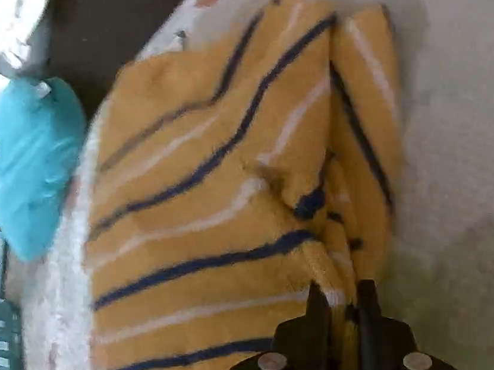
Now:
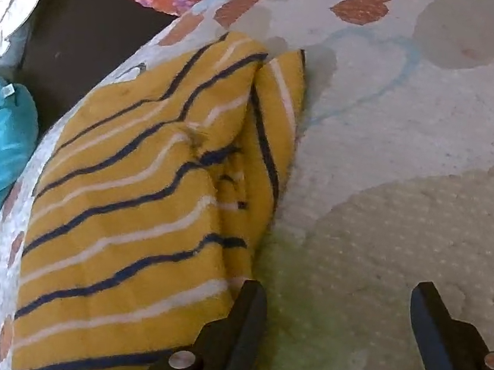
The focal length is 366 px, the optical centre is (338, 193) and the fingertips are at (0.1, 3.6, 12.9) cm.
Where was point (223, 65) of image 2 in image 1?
[287, 42]
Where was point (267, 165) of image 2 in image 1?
[371, 167]
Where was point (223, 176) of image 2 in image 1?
[327, 218]
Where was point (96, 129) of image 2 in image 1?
[137, 148]
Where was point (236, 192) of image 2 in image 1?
[346, 228]
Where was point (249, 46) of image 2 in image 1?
[314, 9]
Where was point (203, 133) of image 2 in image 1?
[281, 167]
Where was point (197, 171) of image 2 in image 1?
[295, 232]
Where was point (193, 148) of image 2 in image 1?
[276, 194]
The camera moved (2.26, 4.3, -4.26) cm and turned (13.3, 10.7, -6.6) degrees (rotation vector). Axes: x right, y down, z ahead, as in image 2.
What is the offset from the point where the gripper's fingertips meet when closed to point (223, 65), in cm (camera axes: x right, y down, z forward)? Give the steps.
In image 1: (287, 42)
Lens distortion: noticeable, but triangulation still works here
With the camera's turn undone = (287, 42) rotated by (-13.3, -10.7, 6.6) degrees = (233, 122)
Parallax in y = 122 − 65 = 57 px
Pixels from centre = 122 − 193 = -71 px
Depth = (focal length × move down − pixels from centre × move ahead) / parallax = (366 × 4.3 − (-71) × (-4.26)) / 57 = (1573.8 − 302.46) / 57 = 1271.34 / 57 = 22.3 cm
Right of the camera ≈ -7.6 cm
Down from the camera ≈ -8.5 cm
Offset = (right, down, depth) − fingertips = (-7.6, -8.5, 22.3) − (0.1, 3.6, 12.9) = (-7.7, -12.1, 9.4) cm
Is that point where the fingertips would close? no
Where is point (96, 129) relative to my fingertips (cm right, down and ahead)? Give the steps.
In image 1: (137, 148)
Lens distortion: noticeable, but triangulation still works here
With the camera's turn undone = (137, 148) rotated by (-13.3, -10.7, 6.6) degrees = (42, 203)
Parallax in y = 203 − 129 = 74 px
Pixels from centre = 203 − 193 = 10 px
Depth = (focal length × move down − pixels from centre × move ahead) / parallax = (366 × 4.3 − 10 × (-4.26)) / 74 = (1573.8 − (-42.6)) / 74 = 1616.4 / 74 = 21.8 cm
Right of the camera ≈ -17.3 cm
Down from the camera ≈ -4.6 cm
Offset = (right, down, depth) − fingertips = (-17.3, -4.6, 21.8) − (0.1, 3.6, 12.9) = (-17.4, -8.2, 8.9) cm
Is that point where the fingertips would close? no
